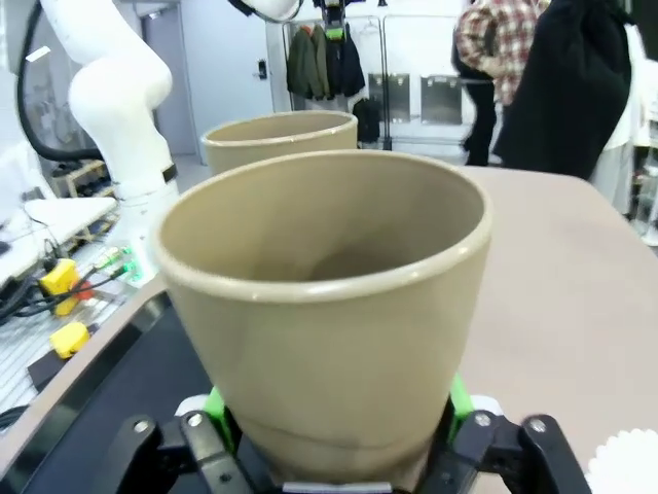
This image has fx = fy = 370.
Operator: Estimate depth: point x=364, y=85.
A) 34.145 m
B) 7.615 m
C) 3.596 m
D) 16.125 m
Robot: C
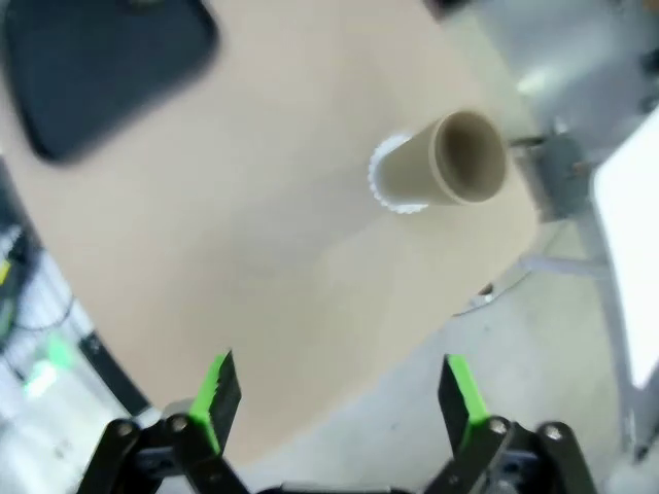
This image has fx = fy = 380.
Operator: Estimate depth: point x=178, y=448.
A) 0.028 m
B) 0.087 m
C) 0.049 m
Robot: B
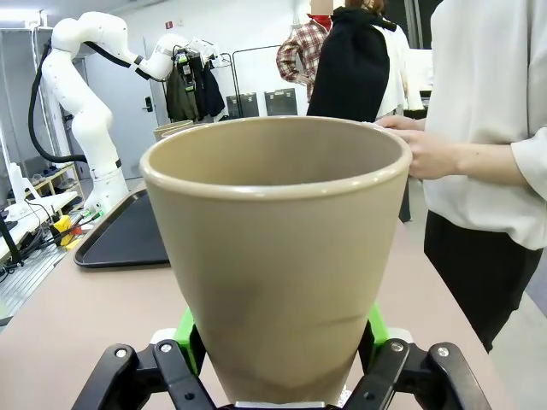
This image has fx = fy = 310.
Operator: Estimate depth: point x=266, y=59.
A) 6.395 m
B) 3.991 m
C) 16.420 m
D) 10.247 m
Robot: B
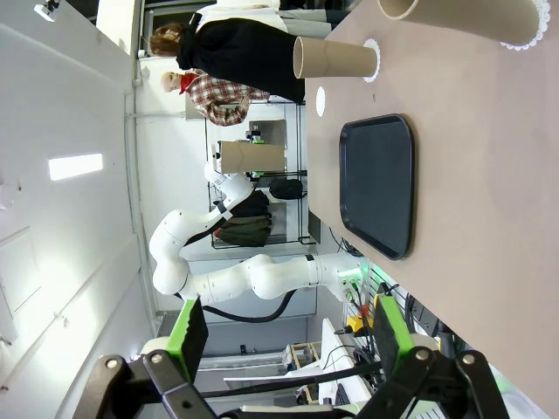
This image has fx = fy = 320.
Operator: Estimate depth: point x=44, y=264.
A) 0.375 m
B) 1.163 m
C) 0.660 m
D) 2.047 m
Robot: D
